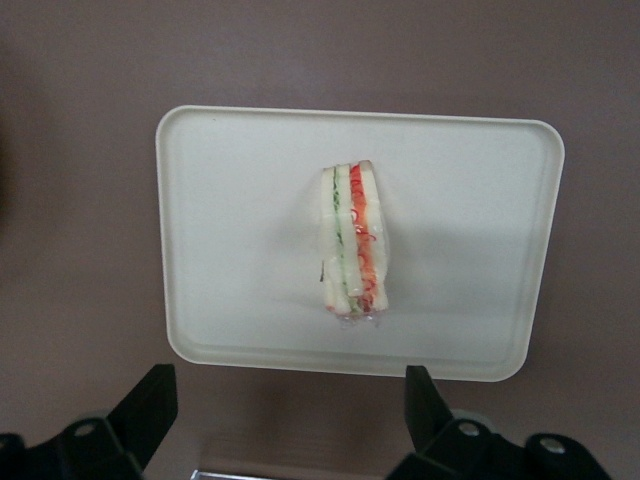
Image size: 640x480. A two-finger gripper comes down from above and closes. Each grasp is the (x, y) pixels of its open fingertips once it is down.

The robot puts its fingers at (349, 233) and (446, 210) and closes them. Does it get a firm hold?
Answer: No

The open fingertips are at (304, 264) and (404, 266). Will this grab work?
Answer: Yes

